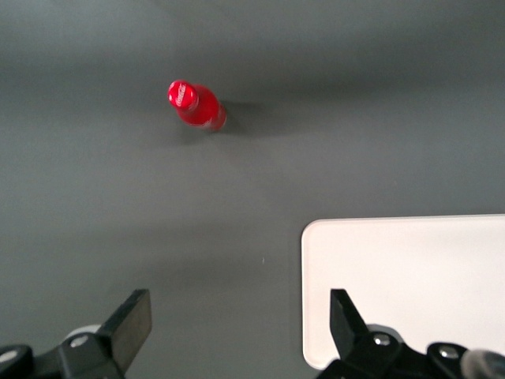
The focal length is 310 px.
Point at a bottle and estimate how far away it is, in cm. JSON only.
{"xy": [199, 108], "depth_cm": 34.9}
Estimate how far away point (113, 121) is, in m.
0.480
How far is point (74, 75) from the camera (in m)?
0.472
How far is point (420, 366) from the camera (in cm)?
9.0
